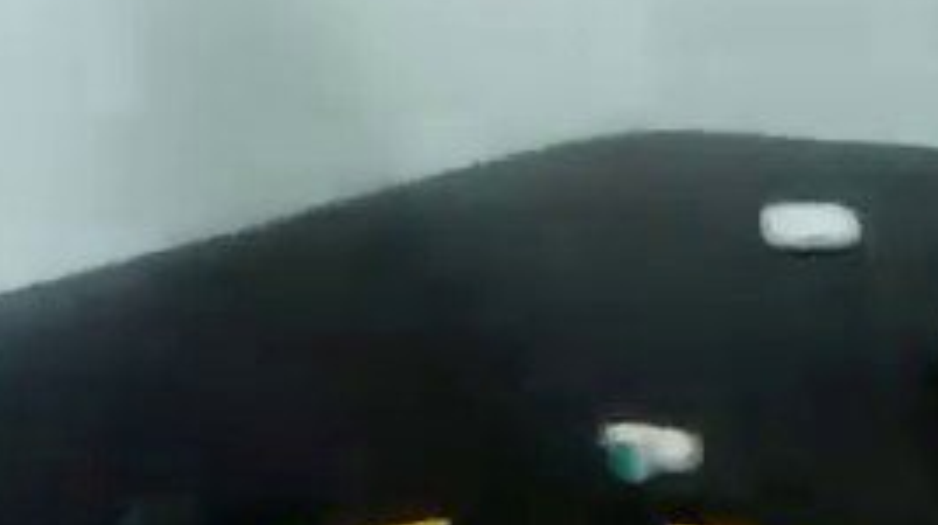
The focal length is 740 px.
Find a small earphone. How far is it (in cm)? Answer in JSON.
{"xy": [645, 453], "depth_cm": 22.2}
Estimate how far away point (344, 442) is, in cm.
25.1
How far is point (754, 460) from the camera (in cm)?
22.4
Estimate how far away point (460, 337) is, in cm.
34.2
